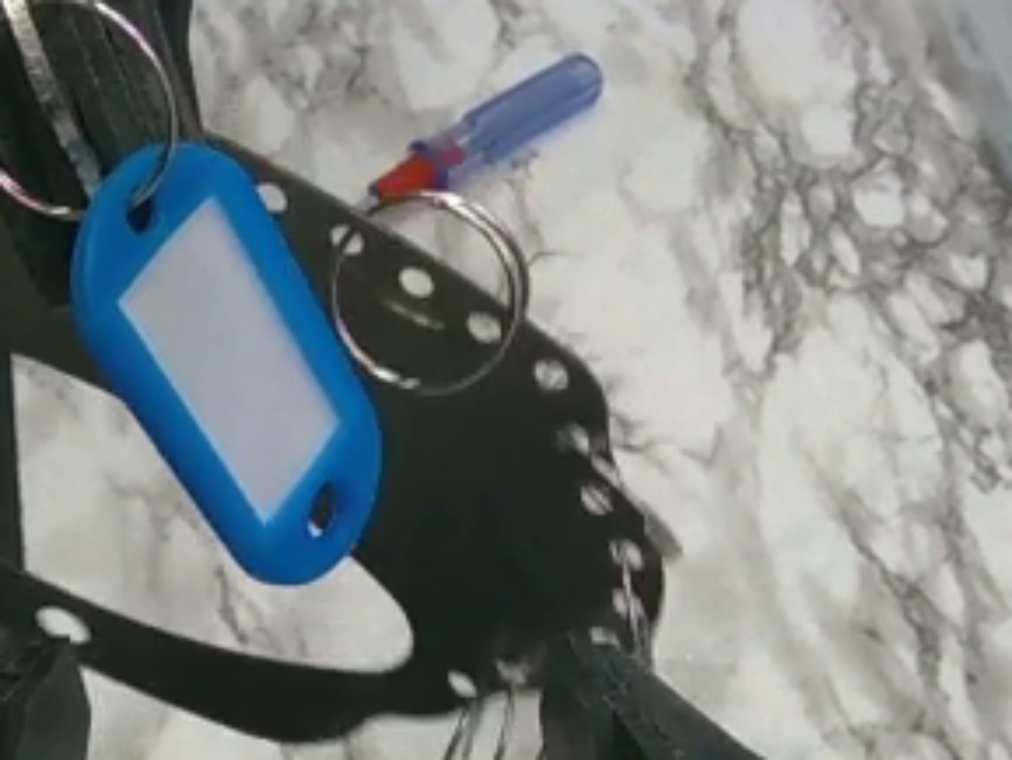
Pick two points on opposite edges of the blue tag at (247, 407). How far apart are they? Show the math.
Real size ≈ 4.3 cm
Edge pixels: (122, 162), (329, 568)
Size in the image = √((329 - 122)² + (568 - 162)²) = 456 px
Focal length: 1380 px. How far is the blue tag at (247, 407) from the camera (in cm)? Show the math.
Distance from the camera = focal length · real size / size in the image = 1380 · 4.3 / 456 = 13.0 cm
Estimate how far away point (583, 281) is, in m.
0.545
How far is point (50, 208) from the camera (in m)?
0.118
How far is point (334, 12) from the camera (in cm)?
61.3
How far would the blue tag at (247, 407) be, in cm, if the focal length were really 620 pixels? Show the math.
Distance from the camera = focal length · real size / size in the image = 620 · 4.3 / 456 = 5.8 cm
